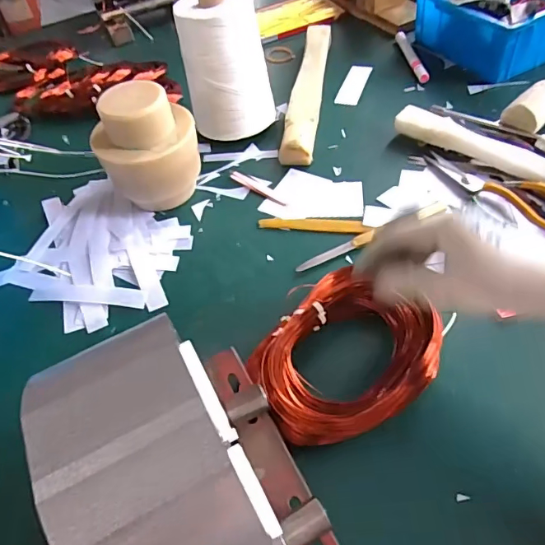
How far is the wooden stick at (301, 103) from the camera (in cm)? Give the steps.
Edge pixels: (316, 25), (294, 165)
Actual span parallel to the image plane ≈ 20.7 cm
Span in the image = √((316 − 294)² + (165 − 25)²) = 142 px
Focal length ≈ 470 px
Distance from the camera = focal length × actual span ÷ span in the image = 470 × 20.7 ÷ 142 = 68.5 cm
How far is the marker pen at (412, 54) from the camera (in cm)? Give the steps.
Edge pixels: (397, 32), (426, 83)
Actual span parallel to the image plane ≈ 9.1 cm
Span in the image = √((426 − 397)² + (83 − 32)²) = 59 px
Distance from the camera = focal length × actual span ÷ span in the image = 470 × 9.1 ÷ 59 = 72.5 cm
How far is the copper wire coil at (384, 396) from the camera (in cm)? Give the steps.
Edge pixels: (427, 306), (293, 445)
Actual span parallel to the image plane ≈ 16.4 cm
Span in the image = √((427 − 293)² + (445 − 306)²) = 193 px
Distance from the camera = focal length × actual span ÷ span in the image = 470 × 16.4 ÷ 193 = 39.9 cm
